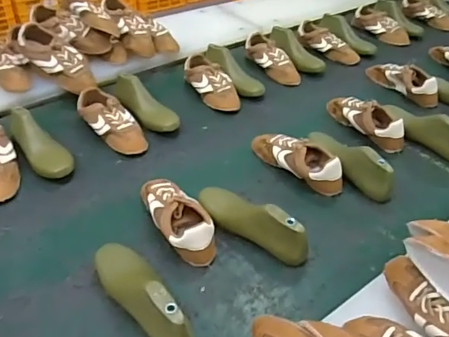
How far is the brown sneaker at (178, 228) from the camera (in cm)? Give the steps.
Edge pixels: (148, 181), (214, 259)
Real size across the view ≈ 17.9 cm
Size in pixels = sqrt((214 - 148)^2 + (259 - 181)^2) = 102 px
Focal length ≈ 480 px
Depth = focal length * real size / size in pixels = 480 * 17.9 / 102 = 84.2 cm
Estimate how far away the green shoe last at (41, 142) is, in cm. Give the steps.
Edge pixels: (10, 111), (72, 172)
Real size across the view ≈ 17.8 cm
Size in pixels = sqrt((72 - 10)^2 + (172 - 111)^2) = 87 px
Depth = focal length * real size / size in pixels = 480 * 17.8 / 87 = 98.2 cm
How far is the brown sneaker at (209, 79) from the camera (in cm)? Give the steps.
Edge pixels: (189, 56), (235, 112)
Real size across the view ≈ 18.5 cm
Size in pixels = sqrt((235 - 189)^2 + (112 - 56)^2) = 72 px
Depth = focal length * real size / size in pixels = 480 * 18.5 / 72 = 123.3 cm
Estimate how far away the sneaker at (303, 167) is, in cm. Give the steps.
Edge pixels: (252, 139), (342, 191)
Real size across the view ≈ 21.5 cm
Size in pixels = sqrt((342 - 252)^2 + (191 - 139)^2) = 104 px
Depth = focal length * real size / size in pixels = 480 * 21.5 / 104 = 99.2 cm
